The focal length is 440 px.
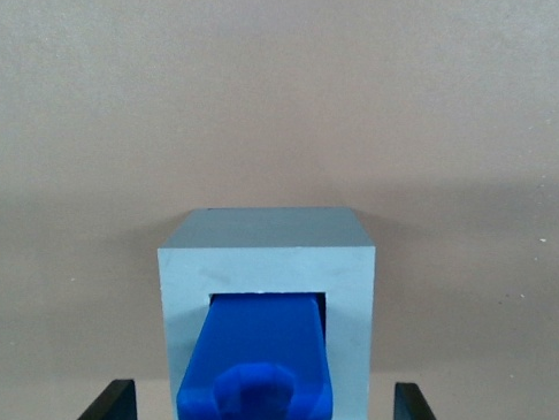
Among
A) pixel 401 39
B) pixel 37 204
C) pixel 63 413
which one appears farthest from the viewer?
pixel 63 413

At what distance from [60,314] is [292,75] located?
20.0 cm

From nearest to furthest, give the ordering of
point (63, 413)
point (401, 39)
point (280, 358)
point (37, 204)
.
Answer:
point (280, 358) < point (401, 39) < point (37, 204) < point (63, 413)

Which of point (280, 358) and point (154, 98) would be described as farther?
point (154, 98)

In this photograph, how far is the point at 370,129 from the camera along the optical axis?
0.820 feet

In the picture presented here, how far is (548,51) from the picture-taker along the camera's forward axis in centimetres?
24.0

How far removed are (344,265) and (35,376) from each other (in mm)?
225

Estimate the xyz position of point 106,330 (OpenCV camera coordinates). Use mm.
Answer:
(-108, 75, 277)

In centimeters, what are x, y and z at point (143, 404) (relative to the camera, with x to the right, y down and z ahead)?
(-8.9, 12.8, 28.8)

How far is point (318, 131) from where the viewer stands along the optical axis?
0.25m

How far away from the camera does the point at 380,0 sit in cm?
23.6

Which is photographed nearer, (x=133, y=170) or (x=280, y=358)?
(x=280, y=358)

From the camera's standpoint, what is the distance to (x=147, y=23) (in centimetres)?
24.0

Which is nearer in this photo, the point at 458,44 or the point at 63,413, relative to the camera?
the point at 458,44

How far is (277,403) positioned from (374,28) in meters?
0.20

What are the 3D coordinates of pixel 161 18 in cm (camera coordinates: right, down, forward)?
(-6.2, -10.0, 23.9)

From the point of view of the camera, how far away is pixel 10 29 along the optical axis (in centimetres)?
24.1

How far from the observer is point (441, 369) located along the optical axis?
0.925ft

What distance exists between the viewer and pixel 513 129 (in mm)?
249

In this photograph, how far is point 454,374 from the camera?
283 millimetres

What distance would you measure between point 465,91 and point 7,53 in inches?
9.77

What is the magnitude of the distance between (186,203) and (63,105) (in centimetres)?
8.4

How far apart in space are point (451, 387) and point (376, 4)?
0.24 metres
